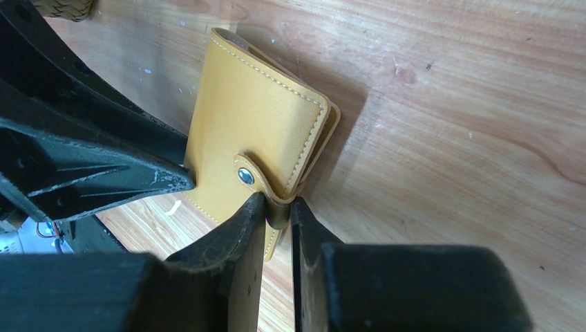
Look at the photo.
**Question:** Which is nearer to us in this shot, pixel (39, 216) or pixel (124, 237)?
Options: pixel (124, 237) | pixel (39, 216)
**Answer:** pixel (39, 216)

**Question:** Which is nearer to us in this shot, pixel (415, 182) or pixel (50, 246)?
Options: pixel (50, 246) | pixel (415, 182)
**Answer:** pixel (415, 182)

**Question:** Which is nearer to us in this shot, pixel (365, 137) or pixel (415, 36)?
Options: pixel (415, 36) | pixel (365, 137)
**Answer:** pixel (415, 36)

